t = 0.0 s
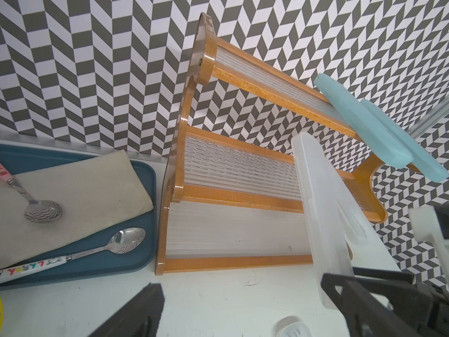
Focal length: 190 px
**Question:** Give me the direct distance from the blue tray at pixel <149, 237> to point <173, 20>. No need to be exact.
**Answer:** About 34 centimetres.

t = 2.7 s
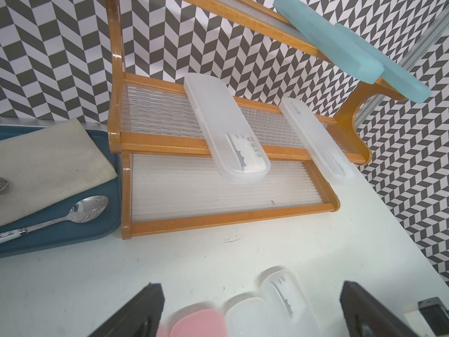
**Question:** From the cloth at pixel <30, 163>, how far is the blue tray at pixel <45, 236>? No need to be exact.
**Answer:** About 12 centimetres.

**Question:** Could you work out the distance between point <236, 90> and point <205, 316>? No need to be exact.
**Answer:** About 46 centimetres.

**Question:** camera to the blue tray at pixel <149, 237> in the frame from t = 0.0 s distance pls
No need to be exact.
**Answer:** About 34 centimetres.

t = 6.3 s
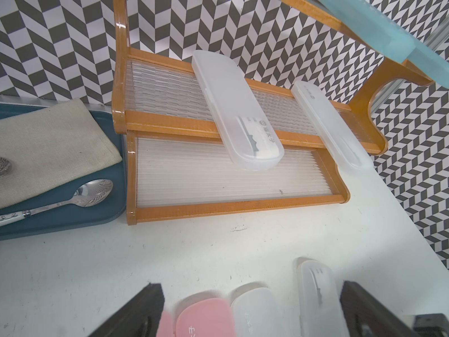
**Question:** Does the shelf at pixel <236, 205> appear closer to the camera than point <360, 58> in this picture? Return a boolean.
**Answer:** True

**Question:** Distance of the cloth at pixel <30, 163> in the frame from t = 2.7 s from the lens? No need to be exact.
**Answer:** About 33 centimetres.

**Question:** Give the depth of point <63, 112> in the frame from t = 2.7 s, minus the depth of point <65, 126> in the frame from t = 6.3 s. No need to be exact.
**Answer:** 8 centimetres.

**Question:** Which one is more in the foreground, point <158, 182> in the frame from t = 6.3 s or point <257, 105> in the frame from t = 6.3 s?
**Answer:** Point <257, 105> in the frame from t = 6.3 s.

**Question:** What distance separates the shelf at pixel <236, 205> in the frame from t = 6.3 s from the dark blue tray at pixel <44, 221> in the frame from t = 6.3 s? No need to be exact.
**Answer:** About 28 centimetres.

